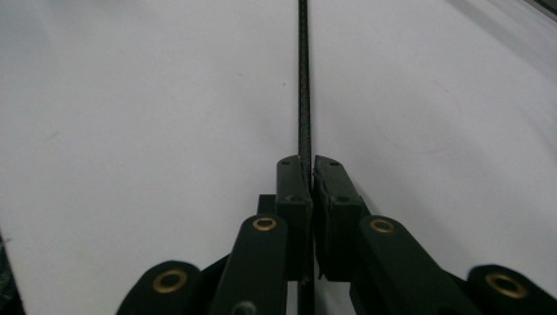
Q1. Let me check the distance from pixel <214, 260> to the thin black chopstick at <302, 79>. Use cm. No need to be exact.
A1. 9cm

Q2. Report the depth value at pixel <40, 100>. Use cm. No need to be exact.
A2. 14cm

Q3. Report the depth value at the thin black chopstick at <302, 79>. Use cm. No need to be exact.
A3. 13cm

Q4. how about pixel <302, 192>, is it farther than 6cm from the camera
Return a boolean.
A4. True

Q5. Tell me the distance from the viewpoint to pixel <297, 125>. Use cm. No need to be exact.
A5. 13cm

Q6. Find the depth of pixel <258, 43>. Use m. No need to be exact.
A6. 0.14m

